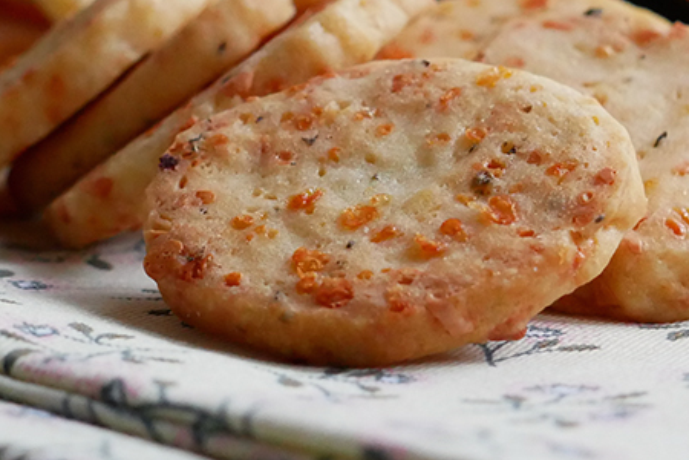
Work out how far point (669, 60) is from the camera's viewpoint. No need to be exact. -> 31 centimeters
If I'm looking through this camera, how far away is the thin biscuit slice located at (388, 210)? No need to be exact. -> 27 centimeters
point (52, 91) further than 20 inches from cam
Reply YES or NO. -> NO
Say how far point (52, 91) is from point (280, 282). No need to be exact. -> 6 centimeters
